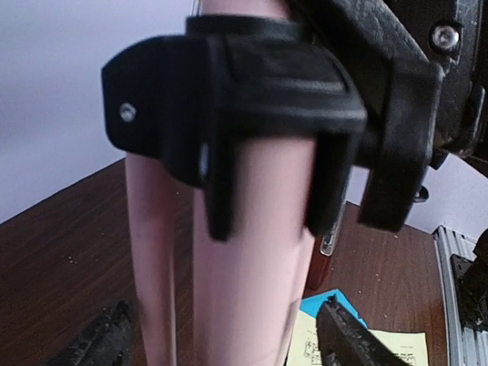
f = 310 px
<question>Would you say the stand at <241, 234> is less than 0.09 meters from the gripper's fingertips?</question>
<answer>yes</answer>
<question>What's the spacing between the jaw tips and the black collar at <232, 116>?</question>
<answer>From the end effector fingertips to the black collar at <232, 116> it is 77 millimeters.</answer>
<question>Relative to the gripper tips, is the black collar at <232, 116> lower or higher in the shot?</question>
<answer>In the shot, the black collar at <232, 116> appears higher than the gripper tips.</answer>
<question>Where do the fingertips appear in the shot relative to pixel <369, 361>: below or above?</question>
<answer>The fingertips appear above pixel <369, 361> in the shot.</answer>
